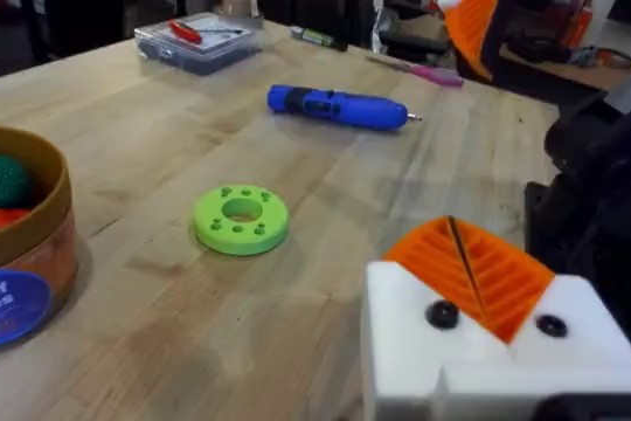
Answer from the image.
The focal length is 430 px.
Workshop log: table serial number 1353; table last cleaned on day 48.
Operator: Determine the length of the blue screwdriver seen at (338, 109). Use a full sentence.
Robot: Physically, the blue screwdriver seen at (338, 109) is about 0.238 m in length.
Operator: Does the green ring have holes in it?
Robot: Yes, it does.
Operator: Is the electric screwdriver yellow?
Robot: No, the electric screwdriver is blue.
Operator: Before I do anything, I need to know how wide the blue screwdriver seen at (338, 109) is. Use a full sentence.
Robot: From the image, the width of the blue screwdriver seen at (338, 109) is estimated at 0.045 m.
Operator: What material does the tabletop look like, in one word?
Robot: Wood
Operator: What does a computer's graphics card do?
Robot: It processes and renders images for display on a screen.
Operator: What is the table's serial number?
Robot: The table's serial number is 1353.
